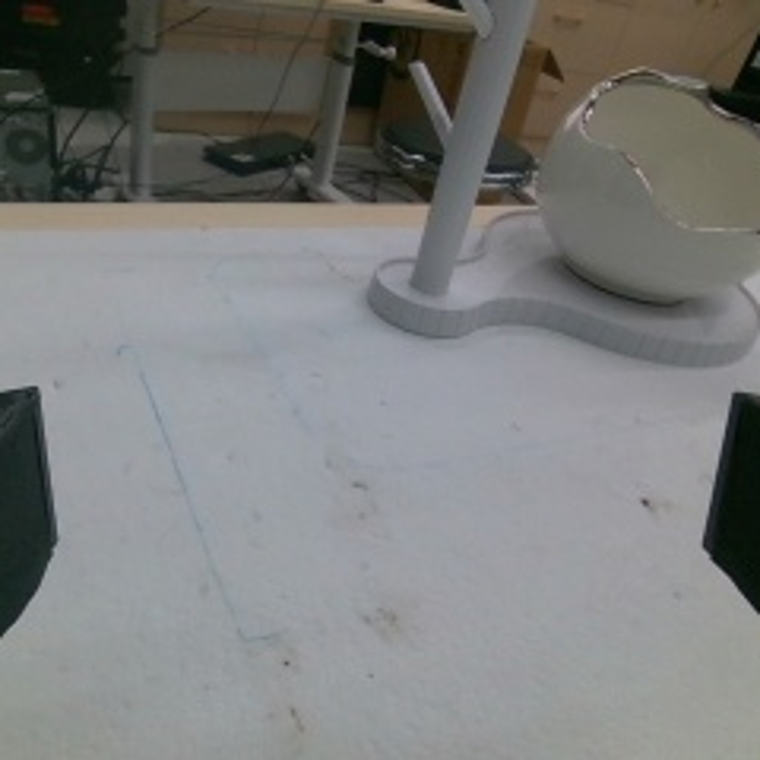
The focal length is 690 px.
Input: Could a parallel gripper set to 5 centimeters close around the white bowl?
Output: No.
